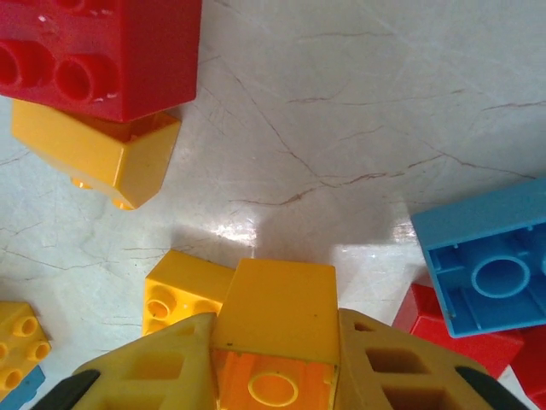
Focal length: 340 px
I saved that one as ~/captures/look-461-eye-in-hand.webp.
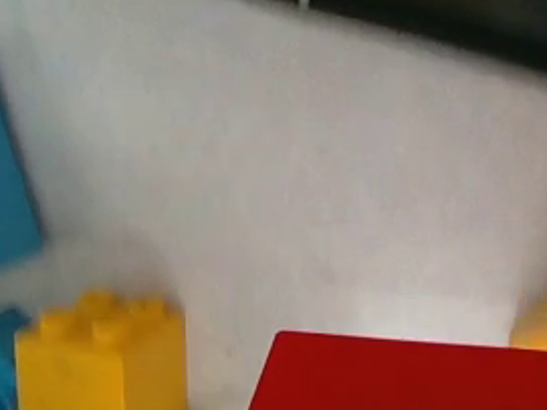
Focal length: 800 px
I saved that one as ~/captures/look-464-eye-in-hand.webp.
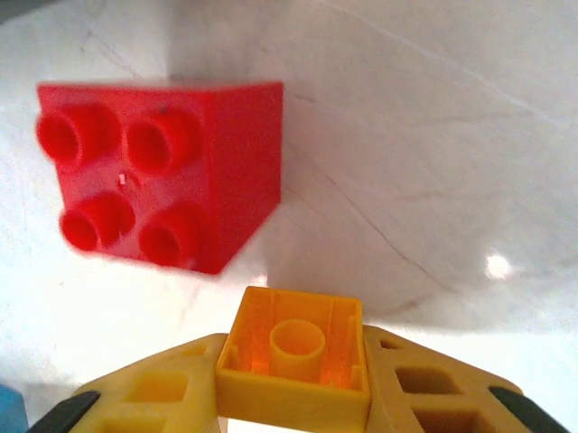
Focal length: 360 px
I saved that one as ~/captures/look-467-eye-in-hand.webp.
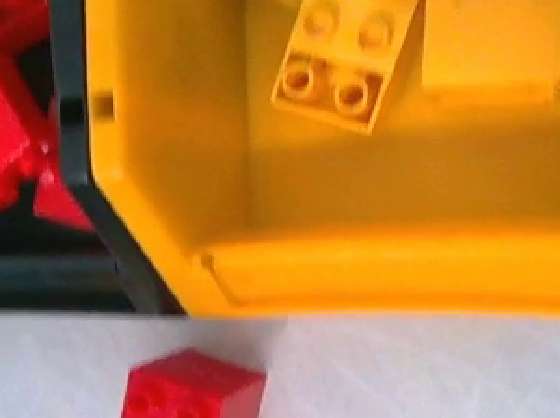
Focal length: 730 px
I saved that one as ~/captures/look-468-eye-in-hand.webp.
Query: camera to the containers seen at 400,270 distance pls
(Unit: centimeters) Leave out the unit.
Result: 18.7
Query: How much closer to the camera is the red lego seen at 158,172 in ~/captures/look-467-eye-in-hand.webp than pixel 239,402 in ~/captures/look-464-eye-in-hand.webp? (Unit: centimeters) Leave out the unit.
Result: 17.8
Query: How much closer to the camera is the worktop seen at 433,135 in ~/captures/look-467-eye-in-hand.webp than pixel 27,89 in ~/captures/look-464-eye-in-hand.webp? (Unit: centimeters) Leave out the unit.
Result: 15.5
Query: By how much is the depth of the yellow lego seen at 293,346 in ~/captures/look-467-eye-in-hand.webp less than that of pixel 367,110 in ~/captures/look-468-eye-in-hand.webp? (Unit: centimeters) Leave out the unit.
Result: 12.1
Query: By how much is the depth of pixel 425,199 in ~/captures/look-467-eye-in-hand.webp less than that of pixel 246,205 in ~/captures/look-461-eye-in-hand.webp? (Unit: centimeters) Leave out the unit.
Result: 3.2
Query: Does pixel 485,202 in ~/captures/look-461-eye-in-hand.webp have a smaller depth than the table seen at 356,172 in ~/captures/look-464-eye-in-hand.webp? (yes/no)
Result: Yes.
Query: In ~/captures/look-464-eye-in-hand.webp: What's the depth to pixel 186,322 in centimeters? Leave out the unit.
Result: 23.1
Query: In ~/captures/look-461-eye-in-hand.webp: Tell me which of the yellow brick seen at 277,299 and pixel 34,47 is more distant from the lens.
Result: yellow brick seen at 277,299
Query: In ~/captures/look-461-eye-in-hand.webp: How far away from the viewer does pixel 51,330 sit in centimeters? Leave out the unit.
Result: 17.1
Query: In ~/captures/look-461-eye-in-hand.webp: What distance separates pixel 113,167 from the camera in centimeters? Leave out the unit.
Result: 8.4
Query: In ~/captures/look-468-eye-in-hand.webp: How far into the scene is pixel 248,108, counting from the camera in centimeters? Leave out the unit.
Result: 24.0
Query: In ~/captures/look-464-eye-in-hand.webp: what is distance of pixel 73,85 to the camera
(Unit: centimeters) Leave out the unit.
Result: 22.8
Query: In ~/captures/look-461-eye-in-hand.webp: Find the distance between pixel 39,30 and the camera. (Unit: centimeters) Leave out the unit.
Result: 6.6
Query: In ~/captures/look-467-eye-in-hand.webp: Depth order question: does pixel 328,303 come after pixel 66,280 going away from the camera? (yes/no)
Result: No.
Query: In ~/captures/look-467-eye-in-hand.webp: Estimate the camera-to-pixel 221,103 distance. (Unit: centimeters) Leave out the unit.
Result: 5.5
